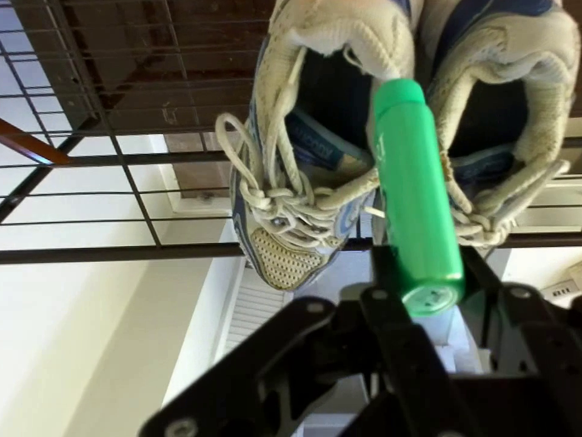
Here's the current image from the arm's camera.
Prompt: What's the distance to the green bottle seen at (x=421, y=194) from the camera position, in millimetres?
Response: 157 mm or so.

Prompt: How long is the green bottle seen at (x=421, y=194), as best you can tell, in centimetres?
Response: I'd guess 9.6 cm.

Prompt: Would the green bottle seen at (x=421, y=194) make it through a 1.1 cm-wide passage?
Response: no

